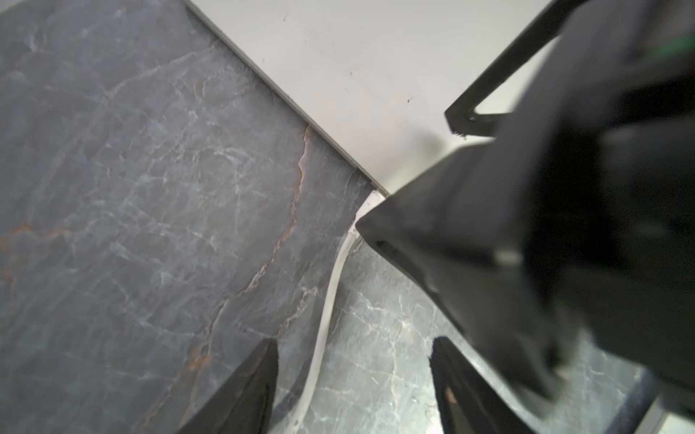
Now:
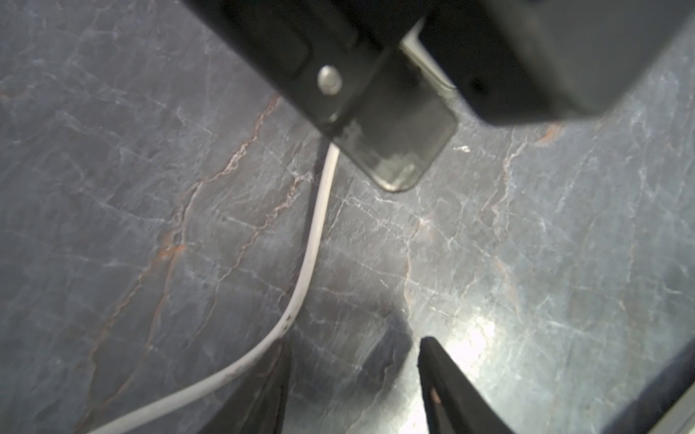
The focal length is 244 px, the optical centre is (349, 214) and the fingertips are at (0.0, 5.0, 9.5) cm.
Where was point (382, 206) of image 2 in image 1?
[372, 313]
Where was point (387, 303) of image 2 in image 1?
[378, 398]
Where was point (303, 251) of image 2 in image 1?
[310, 356]
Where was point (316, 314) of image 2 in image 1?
[319, 412]
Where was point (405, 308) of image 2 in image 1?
[392, 402]
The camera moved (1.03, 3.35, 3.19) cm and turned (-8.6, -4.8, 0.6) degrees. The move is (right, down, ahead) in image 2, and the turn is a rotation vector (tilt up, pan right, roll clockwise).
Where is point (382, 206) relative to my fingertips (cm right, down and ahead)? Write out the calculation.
In image 1: (372, 313)
Lens distortion: small, but non-square pixels can throw off triangulation
Depth ~ 10.6 cm
Right of the camera = (x - centre x) * depth / focal length = (382 - 349) * 10.6 / 244 = 1.4 cm
Down from the camera = (y - centre y) * depth / focal length = (206 - 214) * 10.6 / 244 = -0.3 cm
Offset = (right, down, depth) - fingertips = (1.4, -0.3, 10.6) - (0.0, 5.0, 9.5) = (1.4, -5.3, 1.1) cm
Between the fingers? no
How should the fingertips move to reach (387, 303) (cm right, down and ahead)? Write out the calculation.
In image 1: (378, 398)
Lens distortion: small, but non-square pixels can throw off triangulation
Depth ~ 10.3 cm
Right of the camera ~ 1.6 cm
Down from the camera ~ 3.5 cm
Offset = (right, down, depth) - fingertips = (1.6, 3.5, 10.3) - (0.0, 5.0, 9.5) = (1.6, -1.5, 0.8) cm
Between the fingers? maybe
